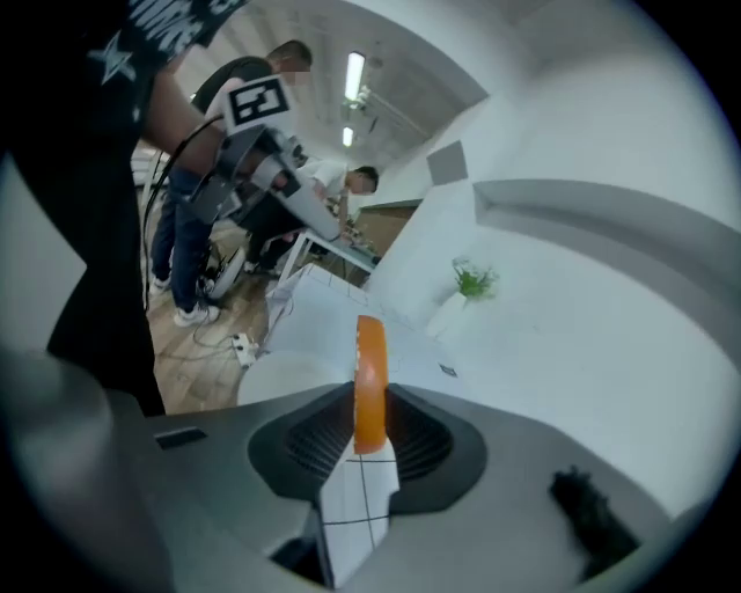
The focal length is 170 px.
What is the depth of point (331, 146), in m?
4.744
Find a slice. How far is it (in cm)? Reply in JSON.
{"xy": [371, 382], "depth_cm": 10.5}
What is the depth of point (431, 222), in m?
0.881
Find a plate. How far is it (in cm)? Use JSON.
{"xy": [268, 382], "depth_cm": 17.9}
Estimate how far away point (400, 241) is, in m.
1.141
